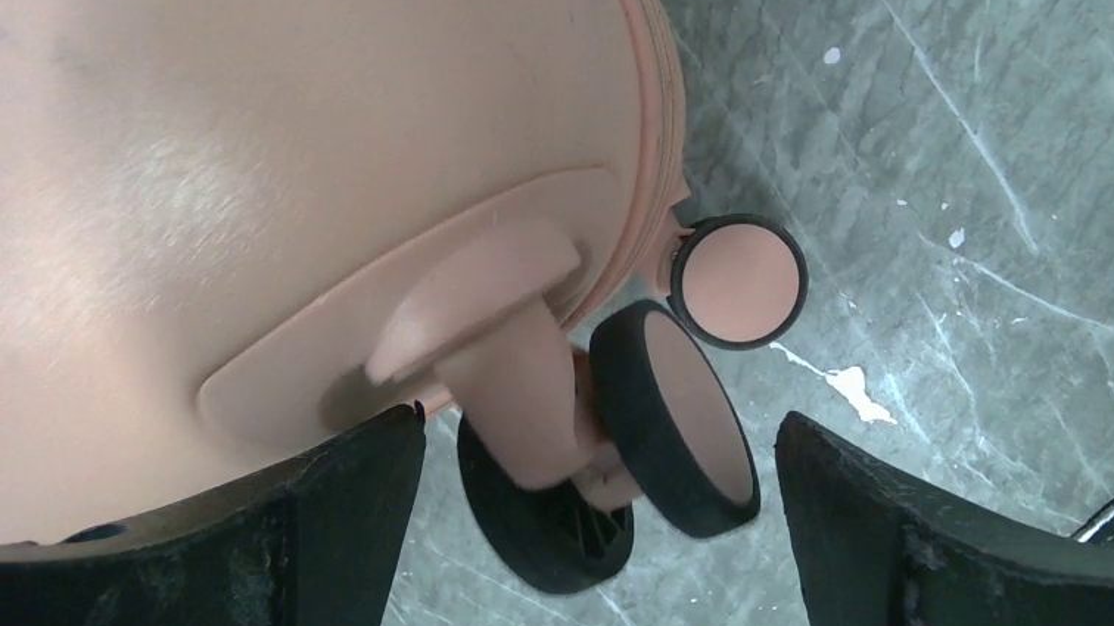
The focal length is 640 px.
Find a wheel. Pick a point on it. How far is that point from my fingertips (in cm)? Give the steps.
Where the fingertips would meet: pixel (597, 419), depth: about 14.9 cm
Wheel: pixel (662, 399), depth: about 12.2 cm
Ahead = object depth - fingertip depth = 12.2 - 14.9 = -2.7 cm
Right of the fingertips: about 1.4 cm
Down from the fingertips: about -0.7 cm
Distance = sqrt(ahead^2 + right^2 + down^2) = sqrt((-2.7)^2 + 1.4^2 + (-0.7)^2) = 3.1 cm
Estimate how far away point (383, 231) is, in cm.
10.0
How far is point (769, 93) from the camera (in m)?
0.275
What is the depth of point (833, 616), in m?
0.109
